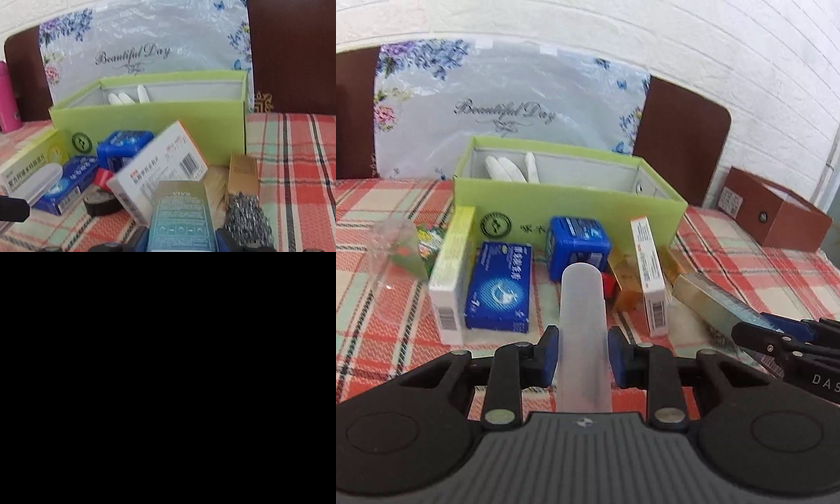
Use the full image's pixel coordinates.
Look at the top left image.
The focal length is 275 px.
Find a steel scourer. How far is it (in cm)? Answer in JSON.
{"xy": [248, 222], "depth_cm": 20.9}
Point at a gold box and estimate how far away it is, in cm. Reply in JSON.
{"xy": [242, 170], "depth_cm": 29.2}
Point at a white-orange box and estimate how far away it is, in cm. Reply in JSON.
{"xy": [157, 170], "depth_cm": 26.1}
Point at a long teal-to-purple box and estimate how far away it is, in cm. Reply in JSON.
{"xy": [181, 237], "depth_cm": 11.8}
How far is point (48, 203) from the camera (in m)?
0.29
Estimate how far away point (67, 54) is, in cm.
55.8
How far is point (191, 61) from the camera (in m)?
0.50
